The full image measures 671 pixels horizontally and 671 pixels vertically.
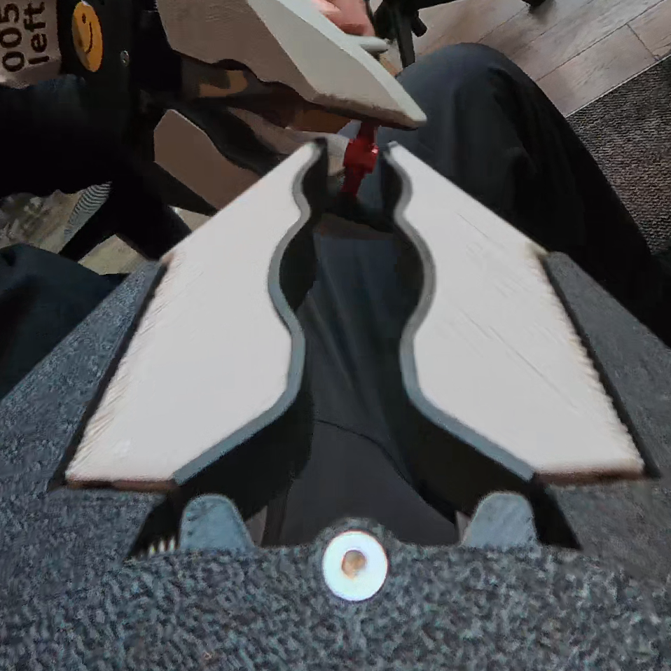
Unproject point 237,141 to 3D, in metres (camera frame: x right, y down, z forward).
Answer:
(-0.030, -0.063, 0.167)

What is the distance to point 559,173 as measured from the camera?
1.268 feet

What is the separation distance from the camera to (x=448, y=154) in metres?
0.371

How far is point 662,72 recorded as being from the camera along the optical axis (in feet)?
3.084

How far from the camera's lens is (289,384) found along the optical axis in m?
0.077

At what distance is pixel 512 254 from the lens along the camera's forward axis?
0.095 m

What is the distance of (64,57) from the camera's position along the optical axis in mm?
206

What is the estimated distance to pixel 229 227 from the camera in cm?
10.1

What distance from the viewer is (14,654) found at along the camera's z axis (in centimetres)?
5.4

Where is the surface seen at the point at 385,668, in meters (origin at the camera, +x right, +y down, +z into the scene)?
(0.004, 0.025, 0.053)

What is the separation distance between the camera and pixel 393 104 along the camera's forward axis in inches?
4.86
